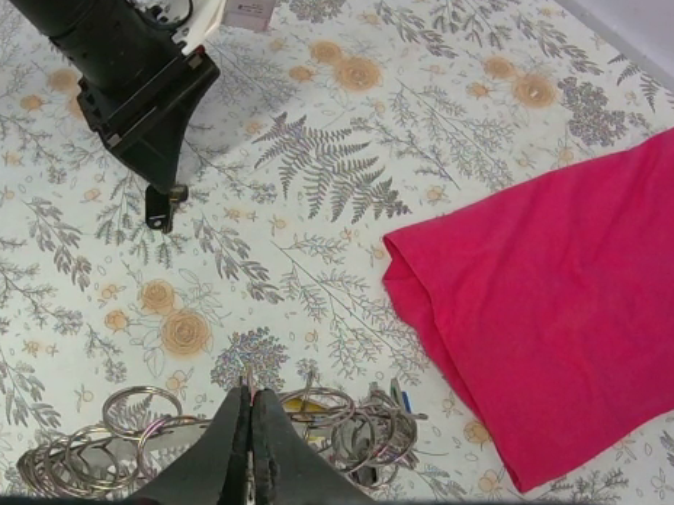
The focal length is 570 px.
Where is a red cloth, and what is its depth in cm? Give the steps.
Location: (559, 298)
Endpoints: (532, 181), (628, 431)
Size in the image = √((628 − 532)² + (431 − 181)²) = 268 px
Real size ≈ 22.2 cm
Distance from the camera = focal length × real size ÷ size in the image = 570 × 22.2 ÷ 268 = 47.2 cm
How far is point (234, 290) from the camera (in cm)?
47.3
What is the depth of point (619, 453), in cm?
42.0
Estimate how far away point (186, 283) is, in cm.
47.6
